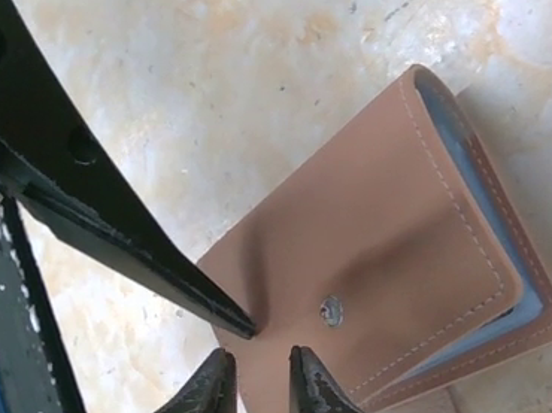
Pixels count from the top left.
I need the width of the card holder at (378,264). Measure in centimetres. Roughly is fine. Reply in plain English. Looks like 8 cm.
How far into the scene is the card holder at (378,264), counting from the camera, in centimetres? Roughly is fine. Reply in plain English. I'd say 16 cm.
